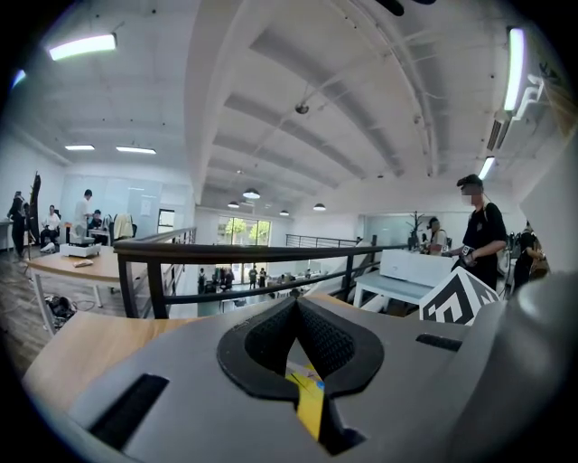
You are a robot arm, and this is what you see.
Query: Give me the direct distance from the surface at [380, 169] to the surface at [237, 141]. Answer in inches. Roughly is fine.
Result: Approximately 199 inches.
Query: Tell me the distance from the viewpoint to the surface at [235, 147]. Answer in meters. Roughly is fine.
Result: Its depth is about 3.56 meters.
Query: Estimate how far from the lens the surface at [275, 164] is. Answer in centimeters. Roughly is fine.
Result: The camera is 442 centimeters from the surface at [275, 164].
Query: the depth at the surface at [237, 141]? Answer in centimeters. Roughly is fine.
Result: Looks like 353 centimeters.
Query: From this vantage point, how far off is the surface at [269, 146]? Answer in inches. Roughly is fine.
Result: Roughly 151 inches.
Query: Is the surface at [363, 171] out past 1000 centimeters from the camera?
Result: No.
